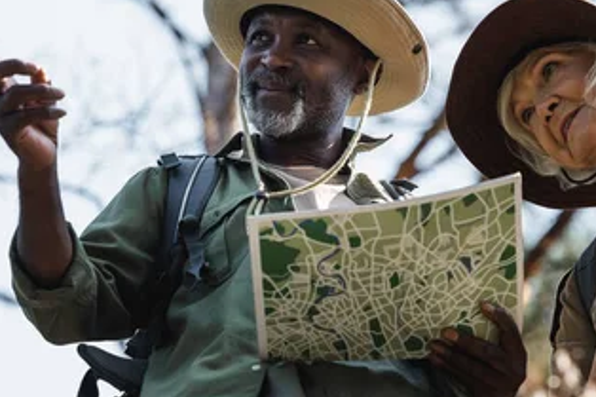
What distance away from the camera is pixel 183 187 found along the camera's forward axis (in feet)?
14.1

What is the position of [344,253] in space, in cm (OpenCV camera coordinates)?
(10, 11, 358)

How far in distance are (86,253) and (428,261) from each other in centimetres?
86

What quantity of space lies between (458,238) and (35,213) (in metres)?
0.92

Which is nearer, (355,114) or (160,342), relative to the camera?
(160,342)

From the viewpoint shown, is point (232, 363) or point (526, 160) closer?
point (232, 363)

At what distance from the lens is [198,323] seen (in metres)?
3.89

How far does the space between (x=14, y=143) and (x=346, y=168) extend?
42.1 inches

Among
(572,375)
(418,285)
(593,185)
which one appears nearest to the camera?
(572,375)

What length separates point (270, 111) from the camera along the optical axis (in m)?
4.45

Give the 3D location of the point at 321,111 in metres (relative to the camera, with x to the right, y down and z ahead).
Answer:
(0.06, -0.23, 4.52)

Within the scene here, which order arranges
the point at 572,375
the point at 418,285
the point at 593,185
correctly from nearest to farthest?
the point at 572,375
the point at 418,285
the point at 593,185

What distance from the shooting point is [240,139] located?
179 inches

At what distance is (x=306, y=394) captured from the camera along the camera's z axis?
12.4 feet

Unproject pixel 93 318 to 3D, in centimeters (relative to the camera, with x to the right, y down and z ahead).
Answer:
(-46, 27, 388)

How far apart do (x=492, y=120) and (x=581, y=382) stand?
0.83m

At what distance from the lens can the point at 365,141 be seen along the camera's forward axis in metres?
4.67

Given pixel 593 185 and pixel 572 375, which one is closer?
pixel 572 375

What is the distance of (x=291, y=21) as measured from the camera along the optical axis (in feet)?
15.3

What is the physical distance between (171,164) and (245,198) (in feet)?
0.92

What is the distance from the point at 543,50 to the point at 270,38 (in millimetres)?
724

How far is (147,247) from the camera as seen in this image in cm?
418

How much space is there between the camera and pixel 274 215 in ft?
11.7
